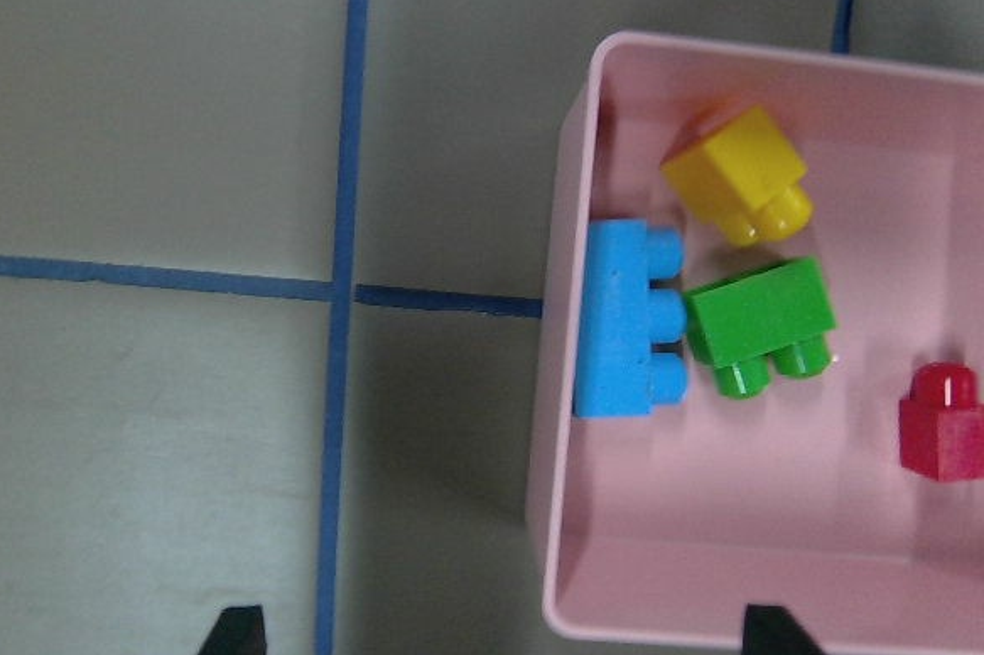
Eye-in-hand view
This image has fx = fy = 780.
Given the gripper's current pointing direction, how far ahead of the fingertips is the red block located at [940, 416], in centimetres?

23.1 centimetres

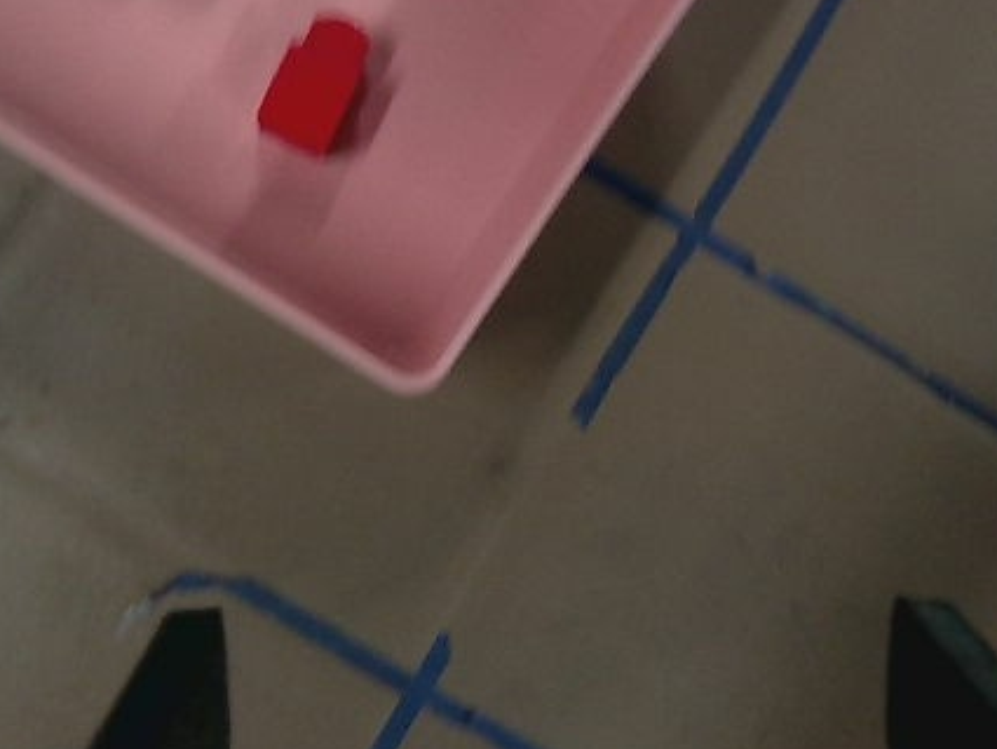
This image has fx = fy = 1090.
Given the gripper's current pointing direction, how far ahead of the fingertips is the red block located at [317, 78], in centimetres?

29.8 centimetres

